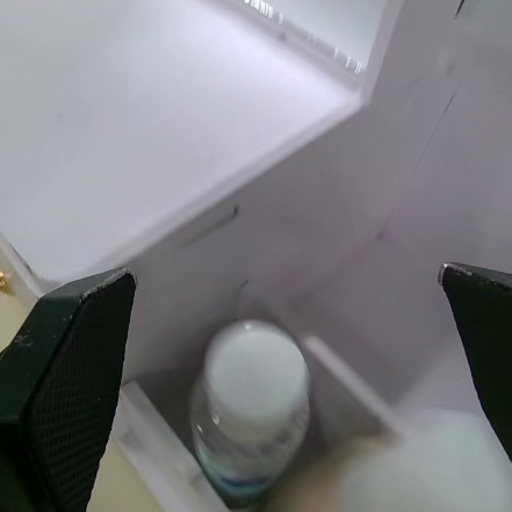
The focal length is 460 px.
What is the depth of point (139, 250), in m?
0.106
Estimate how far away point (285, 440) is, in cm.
11.1
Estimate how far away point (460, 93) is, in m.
0.195
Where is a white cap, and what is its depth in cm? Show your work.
Position in the image: (257, 379)
Edge pixels: (257, 321), (257, 428)
Span in pixels = 428 - 321 = 107 px
Actual span ≈ 2.5 cm
Depth = focal length · actual span / span in pixels = 460 · 2.5 / 107 = 10.7 cm
